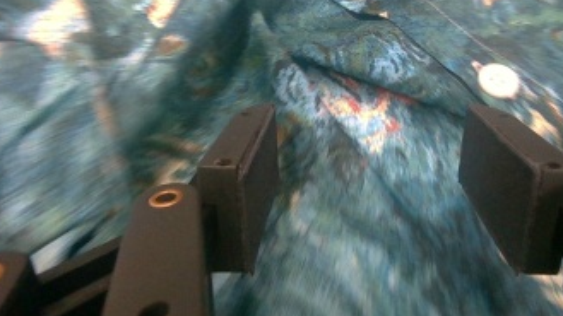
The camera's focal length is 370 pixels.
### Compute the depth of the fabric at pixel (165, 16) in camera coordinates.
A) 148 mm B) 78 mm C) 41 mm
A

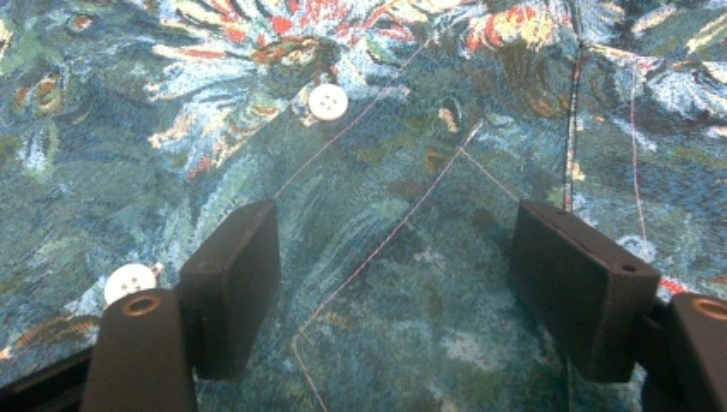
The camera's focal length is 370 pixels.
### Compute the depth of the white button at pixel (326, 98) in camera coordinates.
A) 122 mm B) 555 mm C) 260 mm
A

